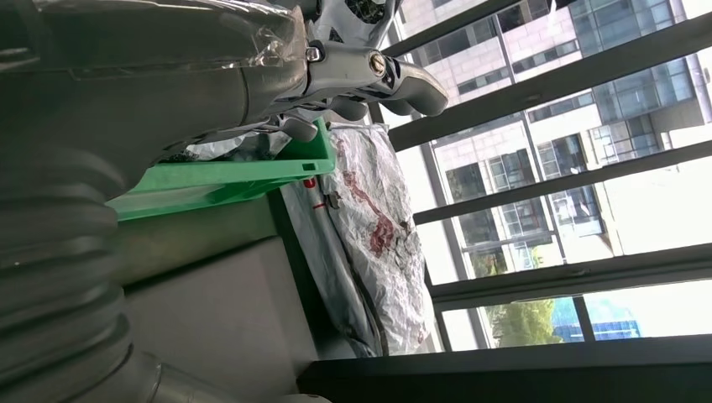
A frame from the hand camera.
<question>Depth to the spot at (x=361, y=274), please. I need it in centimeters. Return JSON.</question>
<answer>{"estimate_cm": 39.8}</answer>
